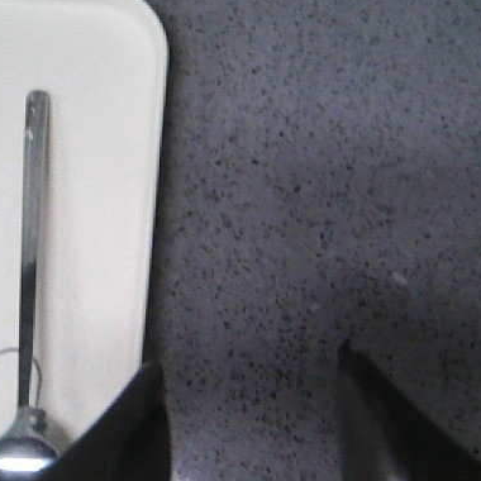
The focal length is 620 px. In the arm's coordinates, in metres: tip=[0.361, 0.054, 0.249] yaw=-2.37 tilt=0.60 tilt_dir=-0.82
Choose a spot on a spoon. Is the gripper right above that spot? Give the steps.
Spoon: at (22, 451)
Where the gripper would land: (250, 396)
Offset right in the image: about -0.086 m
Offset up in the image: about -0.018 m
Image right, in the arm's axes = (cos(yaw), sin(yaw)) = (cos(-2.37), sin(-2.37)) = (-0.717, -0.697)
Image up, in the arm's axes = (-sin(yaw), cos(yaw)) = (0.697, -0.717)
Move = offset right * image right + offset up * image up = -0.086 * (-0.717, -0.697) + (-0.018) * (0.697, -0.717) = (0.049, 0.073) m
Goal = tip + move = (0.361, 0.054) + (0.049, 0.073) = (0.410, 0.127) m
Distance to move = sqrt(0.049^2 + 0.073^2) = 0.088 m
Lined up (within 0.02 m)? 0.088 >= 0.02, so no
